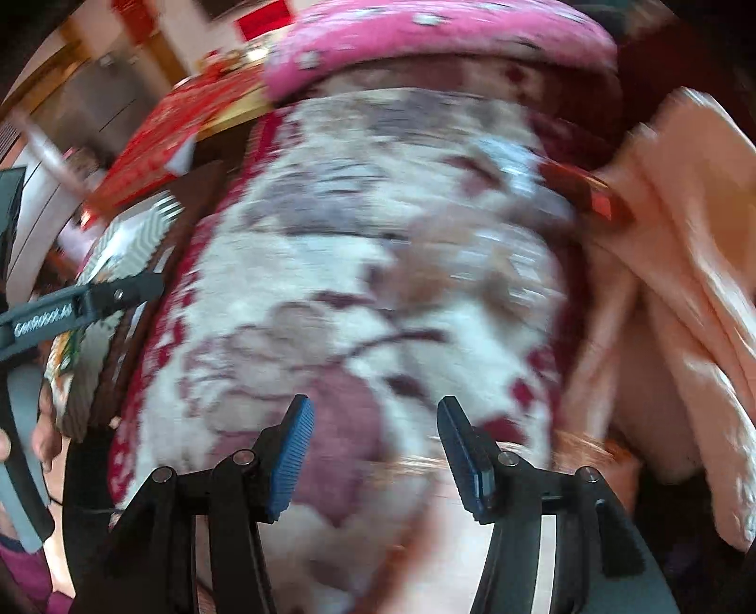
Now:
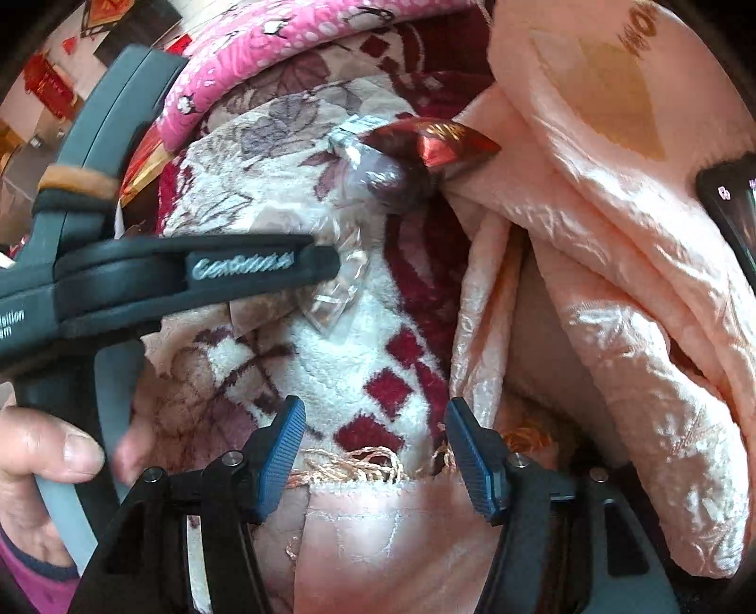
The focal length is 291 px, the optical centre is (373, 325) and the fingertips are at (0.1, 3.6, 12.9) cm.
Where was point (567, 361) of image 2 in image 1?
[659, 392]
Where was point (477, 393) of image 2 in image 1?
[591, 409]
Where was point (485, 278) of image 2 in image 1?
[613, 320]
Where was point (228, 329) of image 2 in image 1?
[369, 298]
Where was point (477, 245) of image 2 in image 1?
[611, 292]
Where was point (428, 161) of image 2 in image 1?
[595, 214]
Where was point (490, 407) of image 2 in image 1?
[602, 422]
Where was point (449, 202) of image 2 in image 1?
[582, 245]
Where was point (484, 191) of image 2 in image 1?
[630, 255]
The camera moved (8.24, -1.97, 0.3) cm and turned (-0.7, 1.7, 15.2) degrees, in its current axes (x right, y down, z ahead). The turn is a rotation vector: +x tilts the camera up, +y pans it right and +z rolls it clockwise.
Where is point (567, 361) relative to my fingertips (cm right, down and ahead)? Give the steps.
Match in image 1: (659, 392)
Lens distortion: too large to triangulate
Depth: about 11.1 cm
Right of the camera: about 8.9 cm
Down from the camera: about 1.6 cm
From the fingertips = (right, down, depth) - fingertips = (8.9, 1.6, 11.1) - (0.1, 3.6, 12.9) = (8.8, -2.0, -1.8) cm
Between the fingers? no
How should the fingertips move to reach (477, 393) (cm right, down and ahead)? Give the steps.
Match in image 1: (591, 409)
Lens distortion: too large to triangulate
Depth: about 12.8 cm
Right of the camera: about 4.9 cm
Down from the camera: about 3.2 cm
From the fingertips = (right, down, depth) - fingertips = (4.9, 3.2, 12.8) - (0.1, 3.6, 12.9) = (4.8, -0.4, -0.1) cm
Between the fingers? maybe
